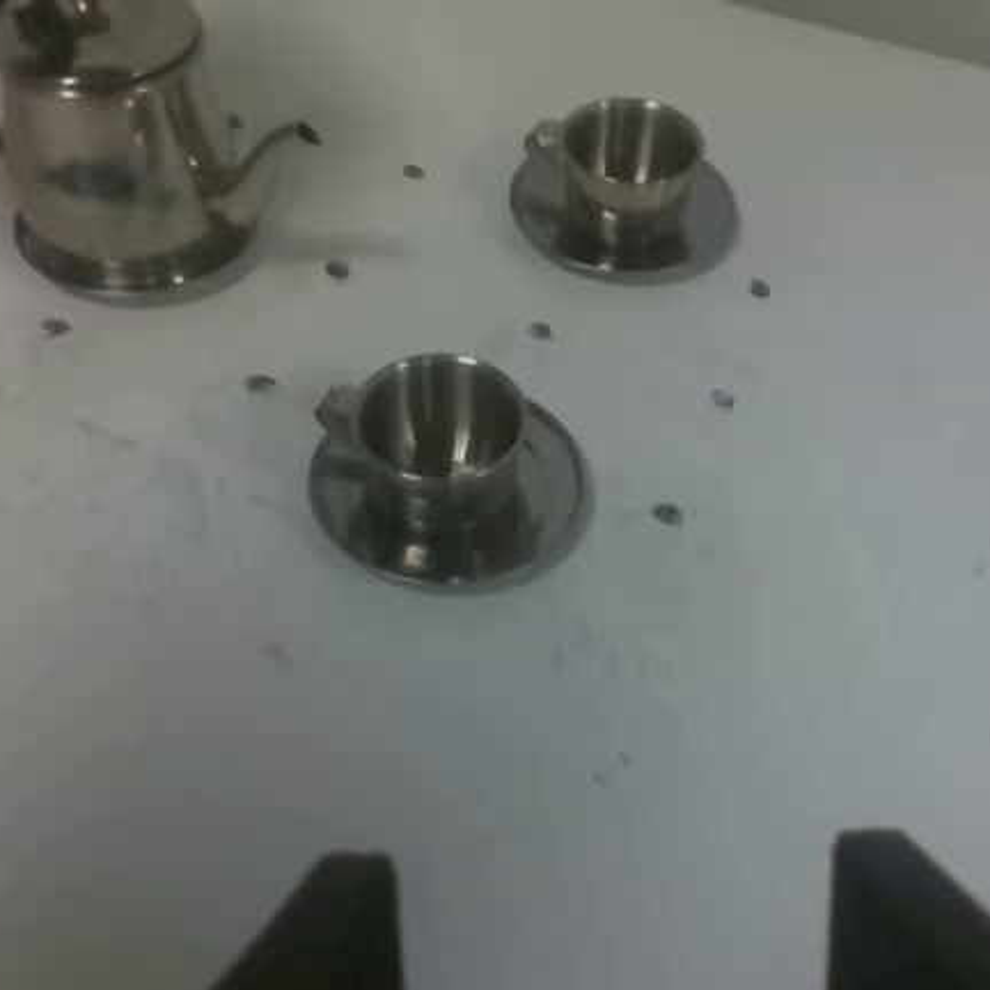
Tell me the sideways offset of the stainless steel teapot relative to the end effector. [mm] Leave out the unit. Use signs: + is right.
-153
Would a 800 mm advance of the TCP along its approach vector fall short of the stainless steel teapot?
No
